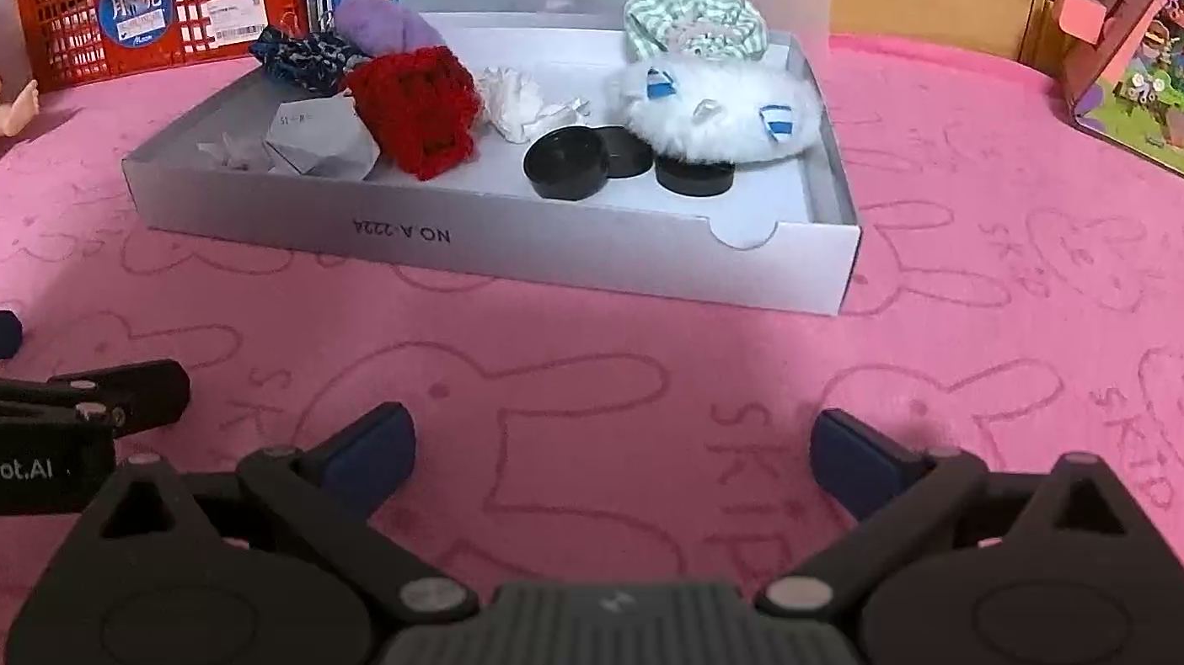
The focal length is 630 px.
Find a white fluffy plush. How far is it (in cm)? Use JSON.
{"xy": [698, 109], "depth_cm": 23.5}
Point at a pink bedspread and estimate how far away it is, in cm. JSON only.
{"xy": [1044, 295], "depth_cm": 21.4}
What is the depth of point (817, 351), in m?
0.188
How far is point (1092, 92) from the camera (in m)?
0.350
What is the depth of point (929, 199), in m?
0.270
